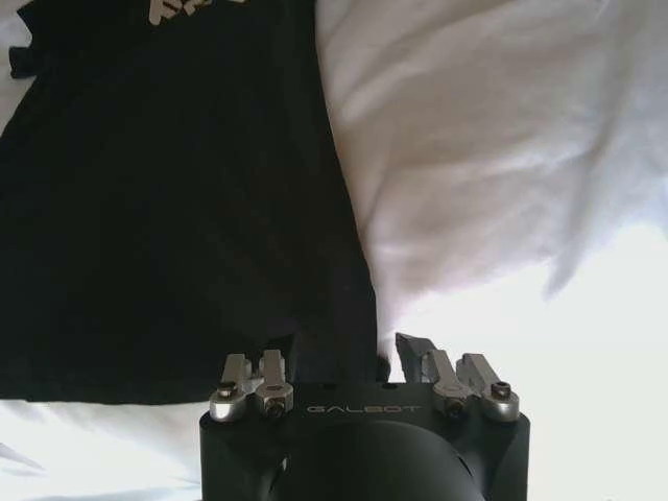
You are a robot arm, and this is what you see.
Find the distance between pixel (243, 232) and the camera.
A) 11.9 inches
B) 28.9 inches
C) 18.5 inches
A) 11.9 inches
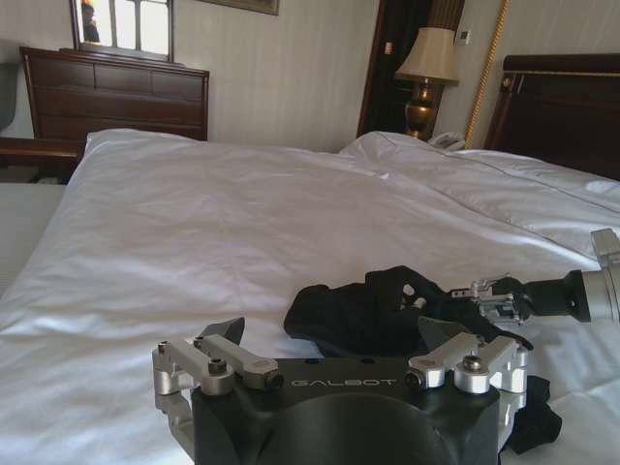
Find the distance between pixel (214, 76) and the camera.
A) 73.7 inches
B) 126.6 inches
B) 126.6 inches
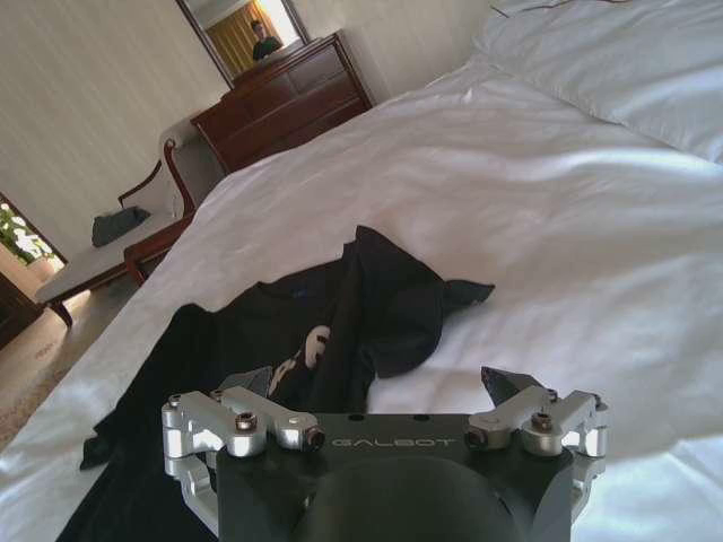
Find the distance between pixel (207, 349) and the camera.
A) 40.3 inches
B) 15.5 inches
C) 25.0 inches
C) 25.0 inches
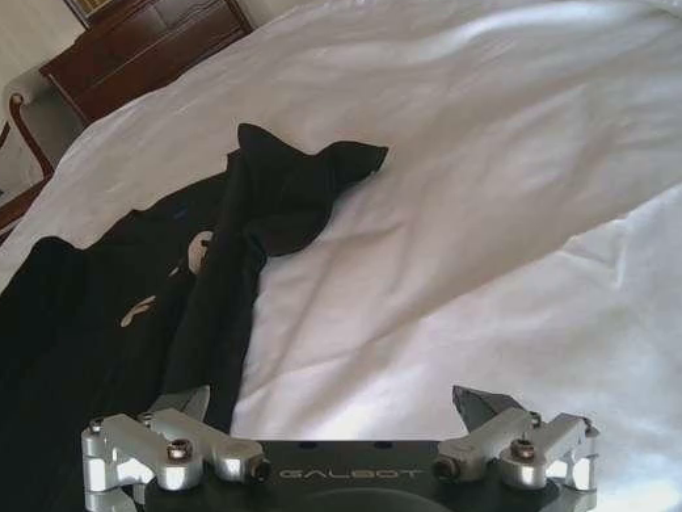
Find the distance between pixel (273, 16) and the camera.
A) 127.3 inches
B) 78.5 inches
A) 127.3 inches
